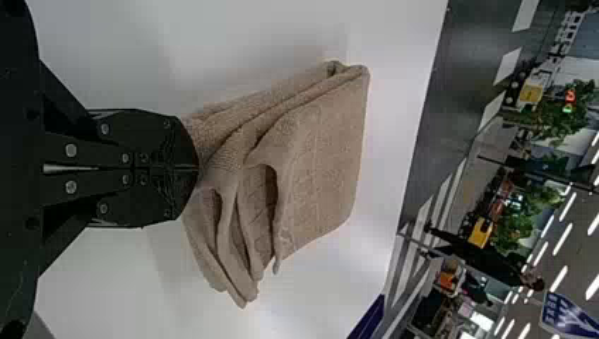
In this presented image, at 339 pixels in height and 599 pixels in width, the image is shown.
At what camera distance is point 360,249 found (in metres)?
0.61

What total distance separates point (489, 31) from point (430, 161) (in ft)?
6.75

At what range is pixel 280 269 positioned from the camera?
1.382 feet

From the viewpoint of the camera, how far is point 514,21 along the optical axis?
5363 mm

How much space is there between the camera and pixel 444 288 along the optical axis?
8.19 m

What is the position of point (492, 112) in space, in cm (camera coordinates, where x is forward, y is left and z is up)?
(680.5, -432.0, 125.6)

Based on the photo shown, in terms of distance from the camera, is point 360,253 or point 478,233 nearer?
point 360,253

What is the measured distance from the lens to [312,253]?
1.535 feet

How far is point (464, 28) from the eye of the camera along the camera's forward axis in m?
3.41

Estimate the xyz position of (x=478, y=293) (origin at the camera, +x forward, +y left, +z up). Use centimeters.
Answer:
(898.0, -528.9, -370.4)

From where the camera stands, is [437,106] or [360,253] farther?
[437,106]

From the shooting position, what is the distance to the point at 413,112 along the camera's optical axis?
558 millimetres

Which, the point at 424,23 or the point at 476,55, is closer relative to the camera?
the point at 424,23

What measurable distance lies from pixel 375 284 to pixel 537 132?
9.29 meters

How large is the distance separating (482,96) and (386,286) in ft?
12.35

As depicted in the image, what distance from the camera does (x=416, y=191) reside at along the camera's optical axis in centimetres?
417.7

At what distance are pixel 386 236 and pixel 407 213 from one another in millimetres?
3794
